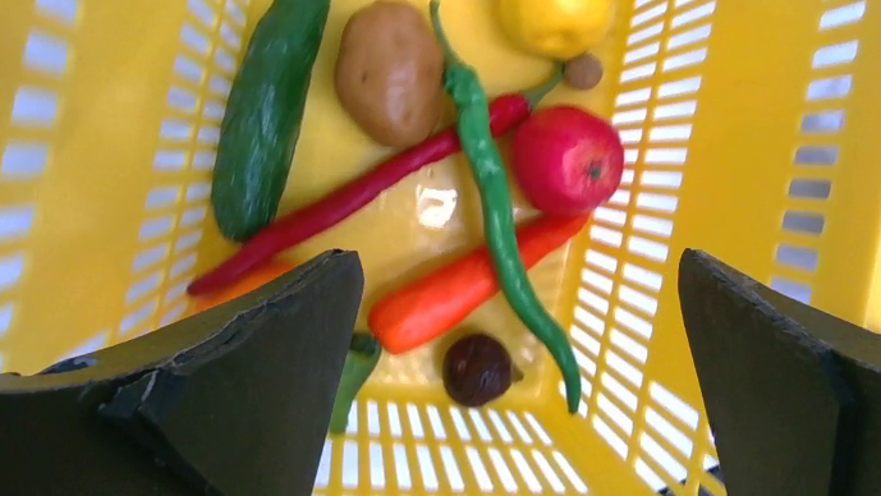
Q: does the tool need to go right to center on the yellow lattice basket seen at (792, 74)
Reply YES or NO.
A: YES
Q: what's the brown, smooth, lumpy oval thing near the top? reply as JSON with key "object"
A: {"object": "potato"}
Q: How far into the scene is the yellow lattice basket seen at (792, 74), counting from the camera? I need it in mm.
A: around 273 millimeters
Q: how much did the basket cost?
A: Can't tell the price from a photo.
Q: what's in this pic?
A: A look down into a yellow slotted plastic basket holding assorted vegetables and fruit or replicas of them, with two dark gripper fingers reaching in from the bottom corners.
